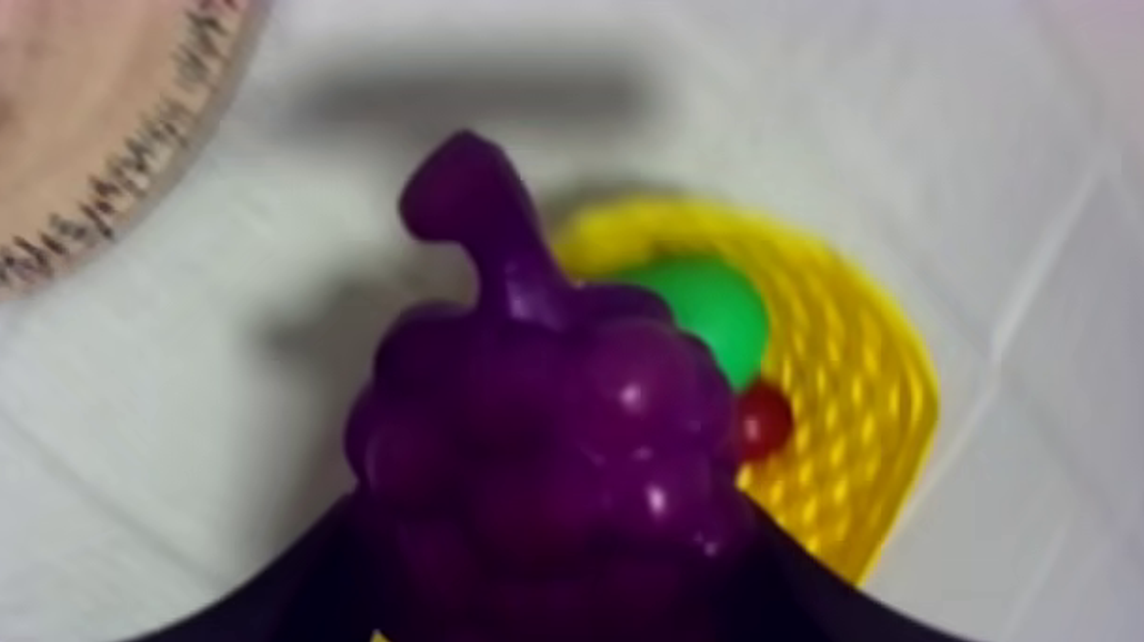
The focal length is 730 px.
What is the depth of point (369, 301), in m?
0.305
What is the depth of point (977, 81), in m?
0.353
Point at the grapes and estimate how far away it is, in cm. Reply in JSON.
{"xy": [549, 442], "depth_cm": 10.0}
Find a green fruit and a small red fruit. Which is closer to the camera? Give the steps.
Green fruit: pixel (716, 308), depth: about 27.8 cm
Small red fruit: pixel (763, 421), depth: about 31.4 cm
Depths: 27.8 < 31.4
Answer: green fruit
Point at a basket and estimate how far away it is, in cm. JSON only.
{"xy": [866, 404], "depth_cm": 29.9}
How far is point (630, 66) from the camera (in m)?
0.312
